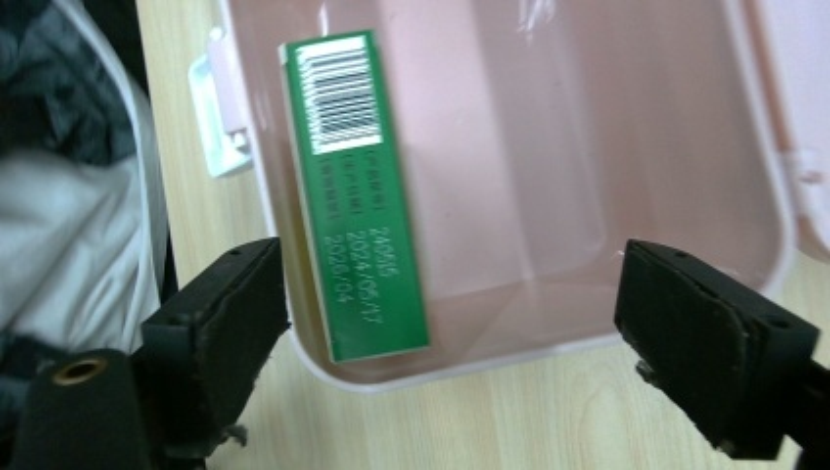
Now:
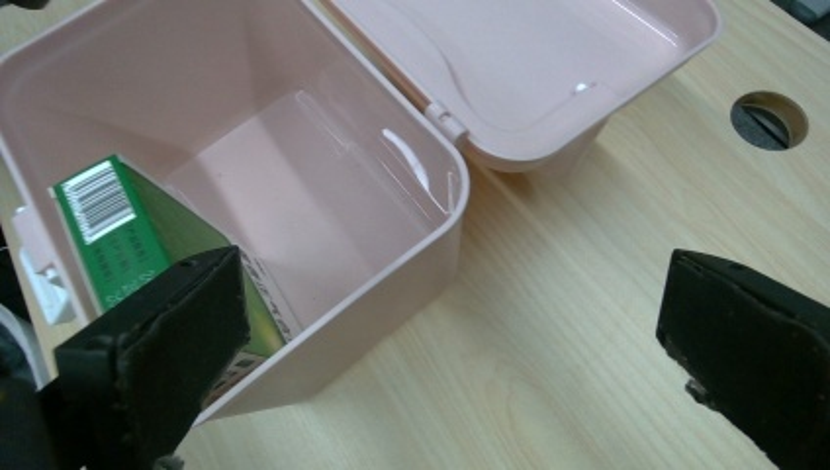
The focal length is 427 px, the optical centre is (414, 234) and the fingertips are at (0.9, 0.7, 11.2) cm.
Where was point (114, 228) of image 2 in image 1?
[352, 146]
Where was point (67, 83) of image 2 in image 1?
out of view
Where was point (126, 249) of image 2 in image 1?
[361, 184]
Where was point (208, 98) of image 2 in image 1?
out of view
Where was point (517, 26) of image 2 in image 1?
out of view
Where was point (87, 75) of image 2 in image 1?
out of view
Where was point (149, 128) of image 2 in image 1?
out of view
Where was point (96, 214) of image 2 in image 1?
[333, 115]
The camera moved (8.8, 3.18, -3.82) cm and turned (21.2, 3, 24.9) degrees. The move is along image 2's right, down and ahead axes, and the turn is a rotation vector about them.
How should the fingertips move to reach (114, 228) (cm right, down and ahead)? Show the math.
Same point in image 1: (352, 146)
Lens distortion: small
Corrected for the turn = (352, 146) rotated by (-21.2, -3, -24.9) degrees = (332, 341)
Parallax in x = 332 − 114 = 218 px
Pixels from centre = 332 − 414 = -82 px
Depth = (focal length × move right − pixels from centre × move ahead) ÷ parallax = (427 × 8.8 − (-82) × (-3.82)) ÷ 218 = (3757.6 − 313.24) ÷ 218 = 3444.36 ÷ 218 = 15.8 cm
Right of the camera = (x − centre x) × depth ÷ focal length = (114 − 414) × 15.8 ÷ 427 = -11.1 cm
Down from the camera = (y − centre y) × depth ÷ focal length = (228 − 234) × 15.8 ÷ 427 = -0.2 cm
Offset = (right, down, depth) − fingertips = (-11.1, -0.2, 15.8) − (0.9, 0.7, 11.2) = (-12.0, -0.9, 4.6) cm
Between the fingers? no
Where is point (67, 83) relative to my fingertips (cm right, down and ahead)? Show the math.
Same point in image 1: out of view, so can't triangulate
Estimated depth ≈ 23.5 cm
Right of the camera ≈ -19.3 cm
Down from the camera ≈ -8.4 cm
Offset = (right, down, depth) − fingertips = (-19.3, -8.4, 23.5) − (0.9, 0.7, 11.2) = (-20.2, -9.1, 12.3) cm
Between the fingers? no
